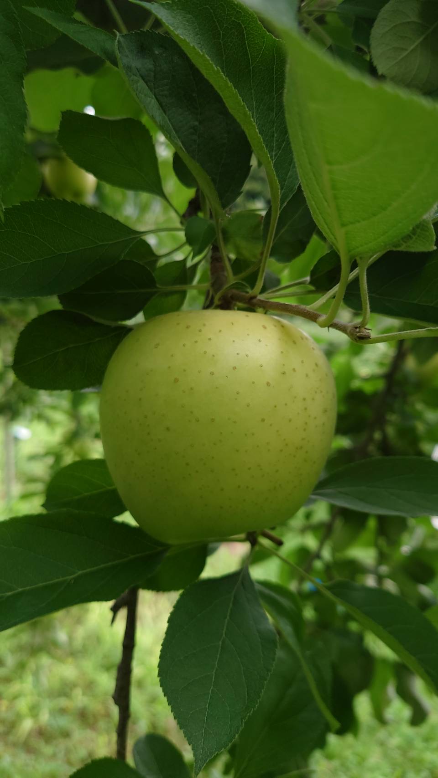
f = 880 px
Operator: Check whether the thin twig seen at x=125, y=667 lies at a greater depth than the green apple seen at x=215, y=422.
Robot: Yes.
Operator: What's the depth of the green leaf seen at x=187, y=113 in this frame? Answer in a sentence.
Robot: The green leaf seen at x=187, y=113 is at a depth of 30.5cm.
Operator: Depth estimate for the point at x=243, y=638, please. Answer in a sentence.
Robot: Relative to the camera, the point at x=243, y=638 sits at a depth of 33.5cm.
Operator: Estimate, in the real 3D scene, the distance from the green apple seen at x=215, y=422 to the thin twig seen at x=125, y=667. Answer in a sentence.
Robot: The real-world distance between the green apple seen at x=215, y=422 and the thin twig seen at x=125, y=667 is approximately 15.3cm.
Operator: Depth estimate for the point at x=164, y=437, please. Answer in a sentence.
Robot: The point at x=164, y=437 has a depth from the camera of 31.1cm.
